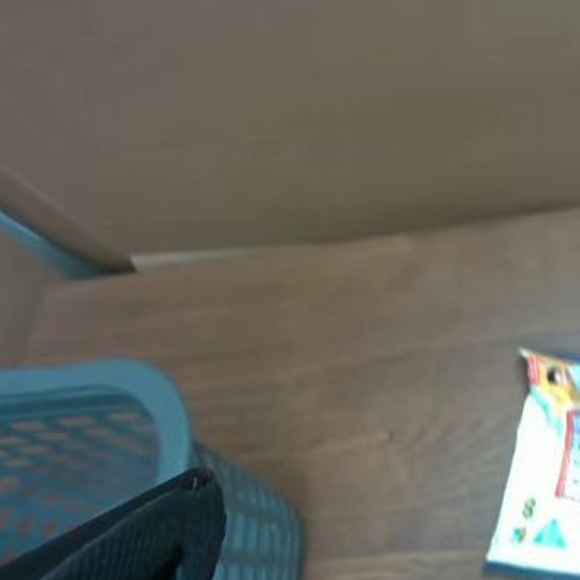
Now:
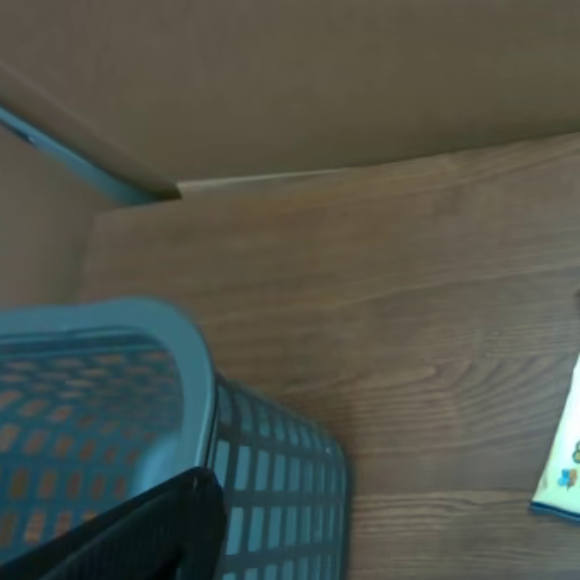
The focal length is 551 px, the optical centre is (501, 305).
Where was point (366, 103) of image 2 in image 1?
[326, 188]
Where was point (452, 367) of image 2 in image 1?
[404, 431]
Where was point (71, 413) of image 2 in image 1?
[15, 484]
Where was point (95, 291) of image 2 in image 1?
[38, 365]
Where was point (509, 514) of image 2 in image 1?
[461, 574]
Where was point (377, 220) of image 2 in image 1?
[333, 294]
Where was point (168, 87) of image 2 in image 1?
[137, 169]
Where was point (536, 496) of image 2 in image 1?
[490, 554]
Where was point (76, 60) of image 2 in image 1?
[50, 143]
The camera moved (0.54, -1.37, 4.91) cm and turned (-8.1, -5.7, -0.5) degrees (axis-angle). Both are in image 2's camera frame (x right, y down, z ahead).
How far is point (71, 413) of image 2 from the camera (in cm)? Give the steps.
Match in image 1: (15, 484)
Lens distortion: too large to triangulate
Estimated depth ≈ 46.8 cm
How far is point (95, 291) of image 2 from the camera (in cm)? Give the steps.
Match in image 1: (38, 365)
Lens distortion: too large to triangulate
Estimated depth ≈ 69.4 cm
